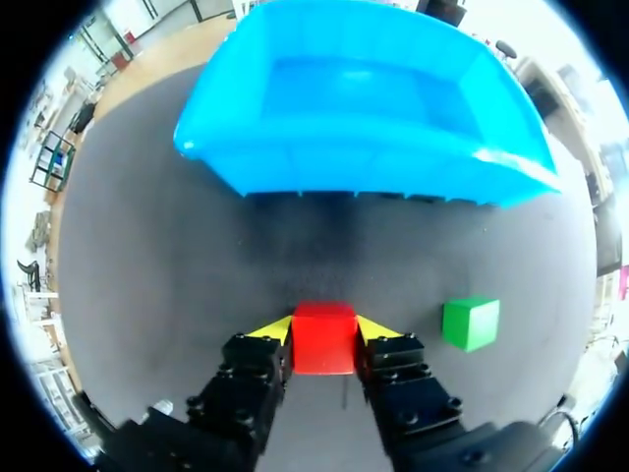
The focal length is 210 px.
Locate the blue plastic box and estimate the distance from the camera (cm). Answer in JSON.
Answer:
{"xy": [364, 147], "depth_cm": 6.8}

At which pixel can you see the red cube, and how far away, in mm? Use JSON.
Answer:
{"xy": [323, 339], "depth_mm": 92}

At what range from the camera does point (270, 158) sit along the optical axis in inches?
3.07

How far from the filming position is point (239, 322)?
0.382 feet

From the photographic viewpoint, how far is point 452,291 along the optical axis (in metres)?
0.12

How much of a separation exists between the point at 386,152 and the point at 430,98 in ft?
0.46

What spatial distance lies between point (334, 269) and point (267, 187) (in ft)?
0.20

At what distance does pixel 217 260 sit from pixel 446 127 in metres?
0.21

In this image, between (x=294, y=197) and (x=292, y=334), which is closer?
(x=292, y=334)

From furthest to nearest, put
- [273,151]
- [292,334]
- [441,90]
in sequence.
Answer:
[441,90]
[292,334]
[273,151]

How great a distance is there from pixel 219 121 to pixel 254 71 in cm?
7.1

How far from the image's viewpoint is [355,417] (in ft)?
0.35

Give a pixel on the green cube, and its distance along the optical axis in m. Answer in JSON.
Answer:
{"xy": [471, 323], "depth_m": 0.091}

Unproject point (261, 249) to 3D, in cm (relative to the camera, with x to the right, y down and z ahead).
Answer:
(-3.8, 0.5, 12.3)

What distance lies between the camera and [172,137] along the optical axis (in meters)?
0.13

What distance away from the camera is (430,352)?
4.53 inches

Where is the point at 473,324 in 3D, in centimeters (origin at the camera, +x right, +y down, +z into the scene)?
(8.8, 5.0, 9.1)

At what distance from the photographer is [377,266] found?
12.2 centimetres

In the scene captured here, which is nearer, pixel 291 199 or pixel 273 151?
pixel 273 151

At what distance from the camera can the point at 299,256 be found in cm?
12.3
